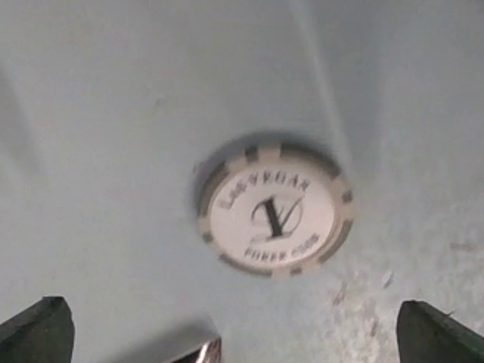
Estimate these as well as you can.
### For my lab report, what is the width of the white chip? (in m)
0.039 metres

